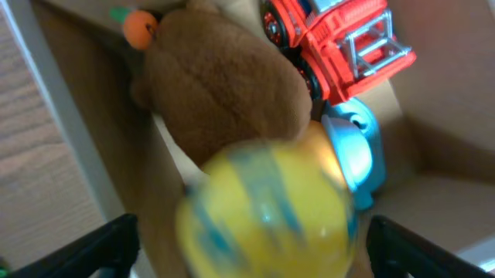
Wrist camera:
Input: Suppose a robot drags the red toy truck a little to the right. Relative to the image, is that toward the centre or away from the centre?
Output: away from the centre
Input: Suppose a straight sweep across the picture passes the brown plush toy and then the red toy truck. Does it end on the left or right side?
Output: right
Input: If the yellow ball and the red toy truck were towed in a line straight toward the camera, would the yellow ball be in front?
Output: yes
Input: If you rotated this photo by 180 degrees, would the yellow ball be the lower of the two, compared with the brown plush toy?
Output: no
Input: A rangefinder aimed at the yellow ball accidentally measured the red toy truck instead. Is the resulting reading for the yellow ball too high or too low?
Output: too high
